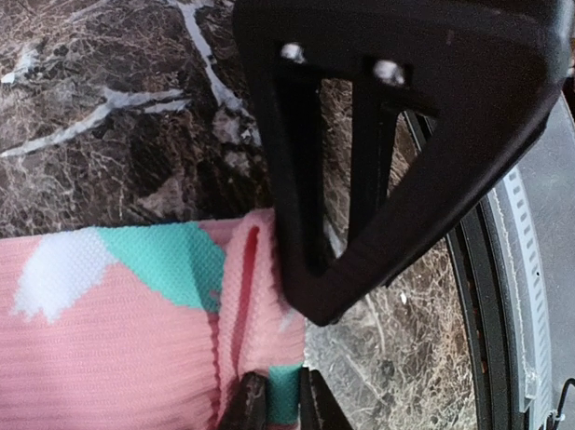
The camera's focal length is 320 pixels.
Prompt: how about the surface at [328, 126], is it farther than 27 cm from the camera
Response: no

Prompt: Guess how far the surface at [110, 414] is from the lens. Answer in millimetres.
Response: Somewhere near 71 mm.

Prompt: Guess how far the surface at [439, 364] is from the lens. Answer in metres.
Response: 0.139 m, roughly.

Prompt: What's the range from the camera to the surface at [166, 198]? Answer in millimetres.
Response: About 98 mm from the camera.

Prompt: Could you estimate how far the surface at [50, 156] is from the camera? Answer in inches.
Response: About 3.3 in from the camera.

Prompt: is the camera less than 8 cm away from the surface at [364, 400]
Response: no

